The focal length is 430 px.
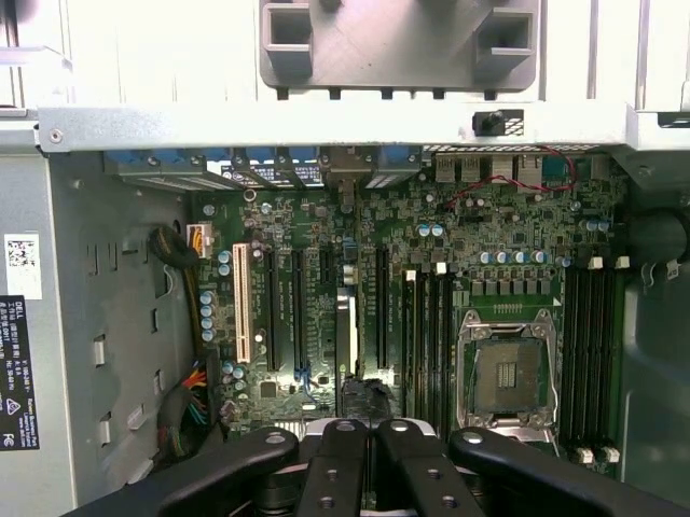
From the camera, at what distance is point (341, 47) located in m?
0.313

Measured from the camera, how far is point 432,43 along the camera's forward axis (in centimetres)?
31.4

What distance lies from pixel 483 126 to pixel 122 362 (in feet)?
0.672

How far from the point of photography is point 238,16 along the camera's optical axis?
31.6 cm

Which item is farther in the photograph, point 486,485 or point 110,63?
point 110,63

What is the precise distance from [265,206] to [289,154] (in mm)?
121

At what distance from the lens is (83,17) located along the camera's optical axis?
315 mm

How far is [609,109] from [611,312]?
0.694 feet

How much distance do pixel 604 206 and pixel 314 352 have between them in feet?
0.800

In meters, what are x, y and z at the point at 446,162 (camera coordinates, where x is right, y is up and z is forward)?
(0.071, 0.070, 0.293)

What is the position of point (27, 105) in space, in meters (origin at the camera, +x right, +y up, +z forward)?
(-0.235, 0.118, 0.312)

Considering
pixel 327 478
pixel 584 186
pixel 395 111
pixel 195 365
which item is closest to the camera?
pixel 327 478

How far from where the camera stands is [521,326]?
31.8 cm

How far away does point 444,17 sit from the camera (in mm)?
313

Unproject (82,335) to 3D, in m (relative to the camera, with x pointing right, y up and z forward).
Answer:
(-0.114, -0.032, 0.184)

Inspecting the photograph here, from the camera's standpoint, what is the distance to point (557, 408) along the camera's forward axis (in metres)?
0.327

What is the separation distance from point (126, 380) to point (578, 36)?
0.392m

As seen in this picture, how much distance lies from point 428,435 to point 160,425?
20.5cm

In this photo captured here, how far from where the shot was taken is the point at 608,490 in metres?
0.081

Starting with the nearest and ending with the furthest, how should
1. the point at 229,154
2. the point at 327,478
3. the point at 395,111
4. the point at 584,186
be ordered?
the point at 327,478 → the point at 395,111 → the point at 229,154 → the point at 584,186

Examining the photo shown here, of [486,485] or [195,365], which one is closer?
[486,485]

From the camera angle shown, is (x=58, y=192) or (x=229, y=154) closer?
(x=58, y=192)

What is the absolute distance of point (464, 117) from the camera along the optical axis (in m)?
0.160
